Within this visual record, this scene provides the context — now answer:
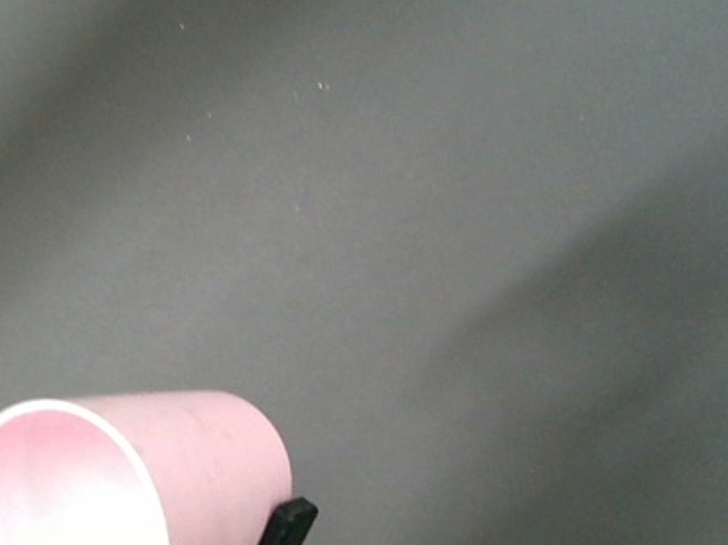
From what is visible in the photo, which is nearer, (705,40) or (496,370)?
(705,40)

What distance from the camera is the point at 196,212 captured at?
525mm

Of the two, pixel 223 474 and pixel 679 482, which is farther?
pixel 679 482

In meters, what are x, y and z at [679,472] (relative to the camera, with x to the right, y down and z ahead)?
(0.193, 0.124, 0.481)

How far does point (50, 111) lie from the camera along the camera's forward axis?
1.767 feet

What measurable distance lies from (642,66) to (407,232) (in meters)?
0.164

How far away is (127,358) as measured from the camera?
55.4 centimetres

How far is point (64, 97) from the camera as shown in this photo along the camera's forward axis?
0.534m

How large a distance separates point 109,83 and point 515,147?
0.279 m

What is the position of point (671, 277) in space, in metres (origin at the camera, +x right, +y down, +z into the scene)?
(0.180, 0.004, 0.466)

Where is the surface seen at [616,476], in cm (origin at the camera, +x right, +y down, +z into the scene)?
(15.8, 12.9, 48.9)

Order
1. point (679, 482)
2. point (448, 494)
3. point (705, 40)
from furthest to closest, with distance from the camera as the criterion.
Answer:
point (448, 494), point (679, 482), point (705, 40)

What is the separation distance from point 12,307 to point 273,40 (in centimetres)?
28.7

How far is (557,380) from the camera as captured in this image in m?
0.488

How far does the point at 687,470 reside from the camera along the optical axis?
0.480m

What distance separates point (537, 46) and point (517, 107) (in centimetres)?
3.6

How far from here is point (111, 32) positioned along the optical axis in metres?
0.519

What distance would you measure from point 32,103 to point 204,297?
0.190m

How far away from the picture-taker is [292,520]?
24.0 centimetres

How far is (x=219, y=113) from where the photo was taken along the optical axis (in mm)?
510

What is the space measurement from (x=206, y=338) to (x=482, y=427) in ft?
0.655

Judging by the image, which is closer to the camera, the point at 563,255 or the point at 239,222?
the point at 563,255

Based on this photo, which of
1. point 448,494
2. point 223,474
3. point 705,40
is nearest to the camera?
point 223,474
